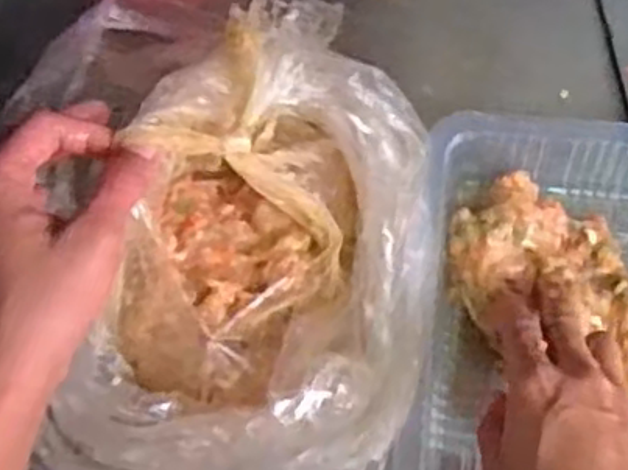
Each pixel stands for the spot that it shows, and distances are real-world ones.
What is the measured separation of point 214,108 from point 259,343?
0.368 feet

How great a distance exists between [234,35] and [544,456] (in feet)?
0.78

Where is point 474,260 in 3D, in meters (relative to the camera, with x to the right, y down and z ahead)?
(0.079, 0.013, 0.467)

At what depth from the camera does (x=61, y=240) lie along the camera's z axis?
0.37 m

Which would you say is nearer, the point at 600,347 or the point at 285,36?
the point at 600,347

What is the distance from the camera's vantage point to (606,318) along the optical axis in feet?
1.50

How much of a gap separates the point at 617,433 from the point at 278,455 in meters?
0.14

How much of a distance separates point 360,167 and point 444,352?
0.339 feet

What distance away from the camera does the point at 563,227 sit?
0.47m

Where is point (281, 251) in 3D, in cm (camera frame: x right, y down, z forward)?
(-1.6, 0.8, 47.5)

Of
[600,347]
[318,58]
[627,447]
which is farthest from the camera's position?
[318,58]

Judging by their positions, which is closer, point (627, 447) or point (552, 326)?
point (627, 447)

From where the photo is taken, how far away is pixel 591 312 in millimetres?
458

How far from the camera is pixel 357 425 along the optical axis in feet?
1.41

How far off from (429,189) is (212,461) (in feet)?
0.53

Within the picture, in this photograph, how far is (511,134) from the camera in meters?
0.48

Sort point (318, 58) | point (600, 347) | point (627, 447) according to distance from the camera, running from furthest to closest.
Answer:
point (318, 58) → point (600, 347) → point (627, 447)

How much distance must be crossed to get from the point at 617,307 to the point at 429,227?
0.10m

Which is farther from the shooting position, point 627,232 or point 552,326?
point 627,232

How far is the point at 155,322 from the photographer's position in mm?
461

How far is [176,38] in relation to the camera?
53.7 centimetres

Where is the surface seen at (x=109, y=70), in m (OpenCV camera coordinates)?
(-0.111, -0.091, 0.532)

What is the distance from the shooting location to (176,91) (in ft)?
1.45
